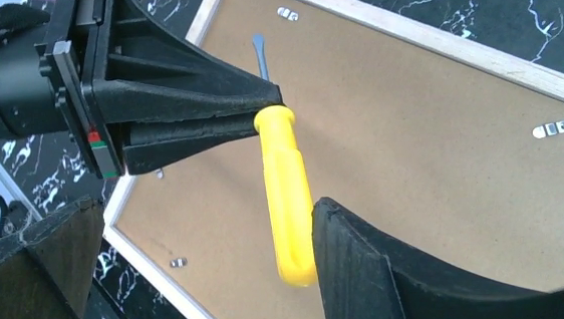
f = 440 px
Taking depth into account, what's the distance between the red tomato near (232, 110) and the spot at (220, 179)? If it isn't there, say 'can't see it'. can't see it
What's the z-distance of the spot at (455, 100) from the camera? About 34.9 cm
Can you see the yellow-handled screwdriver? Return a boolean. True
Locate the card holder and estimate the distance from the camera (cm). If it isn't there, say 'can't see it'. can't see it
